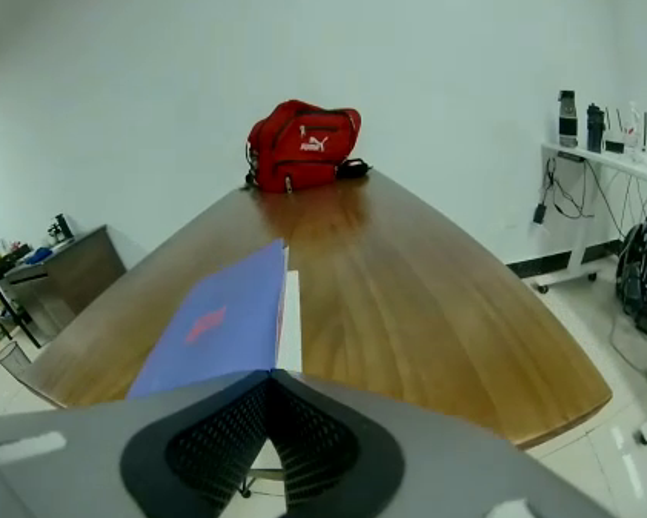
- far object the point at x=484, y=232 vs the point at x=298, y=282: The point at x=484, y=232.
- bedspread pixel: Not in this picture.
- white page (x, y): x=291, y=312
- depth to the point at x=292, y=79: 30.2 inches.
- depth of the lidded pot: Not found.
